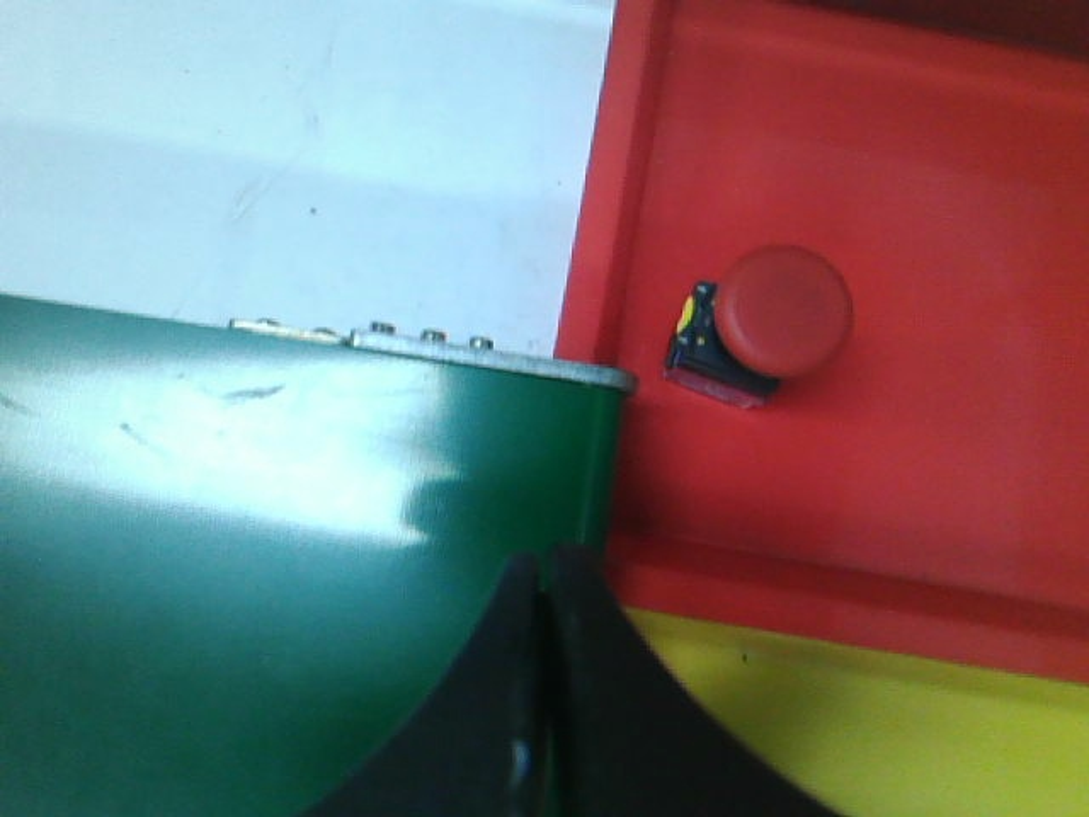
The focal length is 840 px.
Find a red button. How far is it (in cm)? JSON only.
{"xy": [785, 315], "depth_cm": 22.7}
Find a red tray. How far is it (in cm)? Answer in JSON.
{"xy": [897, 509], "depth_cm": 29.6}
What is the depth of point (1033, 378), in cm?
30.8
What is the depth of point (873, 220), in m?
0.313
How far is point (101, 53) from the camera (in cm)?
30.8
